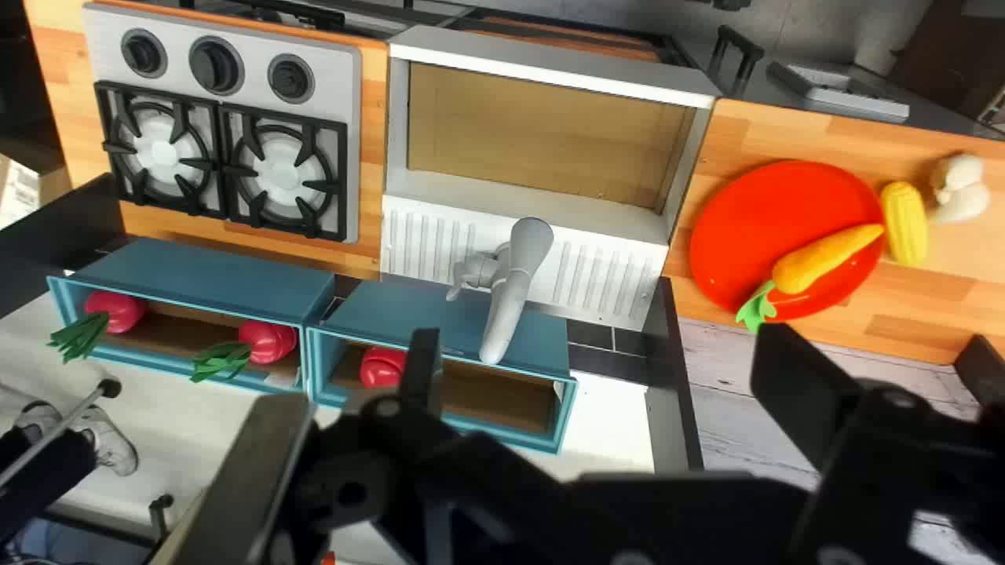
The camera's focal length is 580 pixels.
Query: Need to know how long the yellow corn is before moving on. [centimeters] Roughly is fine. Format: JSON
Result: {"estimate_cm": 9}
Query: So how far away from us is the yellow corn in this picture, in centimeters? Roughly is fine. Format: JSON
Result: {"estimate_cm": 57}
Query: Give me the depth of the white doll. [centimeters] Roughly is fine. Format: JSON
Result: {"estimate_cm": 56}
